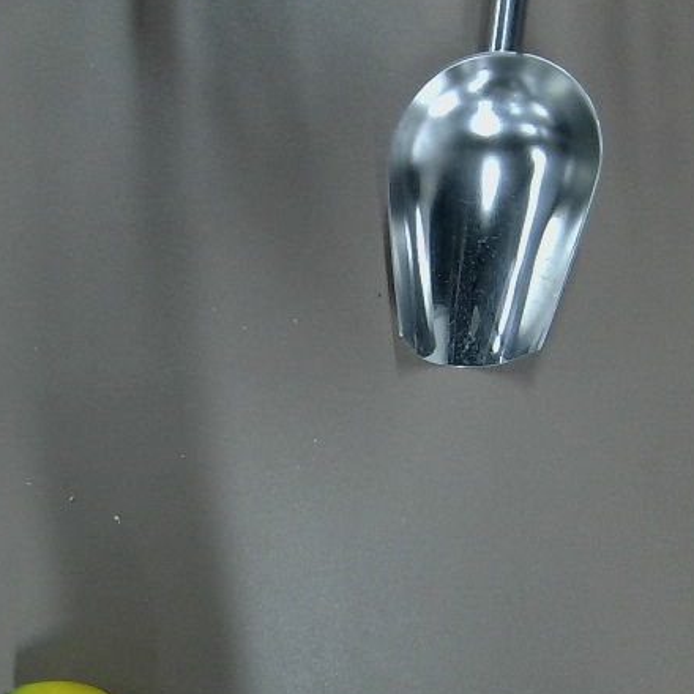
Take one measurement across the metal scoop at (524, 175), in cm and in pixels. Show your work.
Physical size ≈ 9.6 cm
Endpoints: (388, 168), (599, 180)
Size in pixels = √((599 − 388)² + (180 − 168)²) = 211 px
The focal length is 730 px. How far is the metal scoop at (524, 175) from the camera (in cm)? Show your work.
Distance = focal length × physical size ÷ size in pixels = 730 × 9.6 ÷ 211 = 33.2 cm
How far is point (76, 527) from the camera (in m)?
0.390
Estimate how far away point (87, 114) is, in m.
0.389
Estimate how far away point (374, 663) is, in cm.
37.8
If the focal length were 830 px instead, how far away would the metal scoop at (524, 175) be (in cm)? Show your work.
Distance = focal length × physical size ÷ size in pixels = 830 × 9.6 ÷ 211 = 37.8 cm
